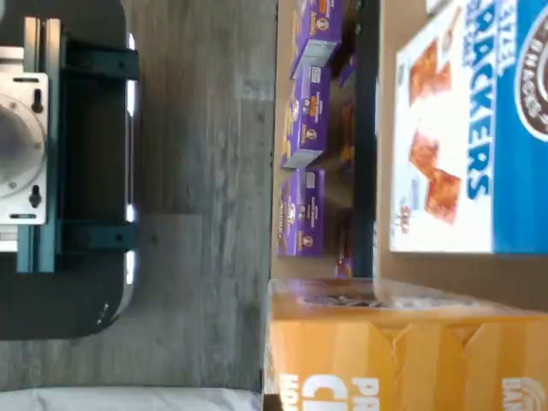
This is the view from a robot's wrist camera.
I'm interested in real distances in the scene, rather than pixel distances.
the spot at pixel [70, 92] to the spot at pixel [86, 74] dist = 4.5 cm
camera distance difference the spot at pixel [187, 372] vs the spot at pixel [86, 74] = 34.8 cm
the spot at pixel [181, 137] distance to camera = 107.5 cm
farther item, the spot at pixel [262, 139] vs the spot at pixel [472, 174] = the spot at pixel [262, 139]
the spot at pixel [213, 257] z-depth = 106.5 cm
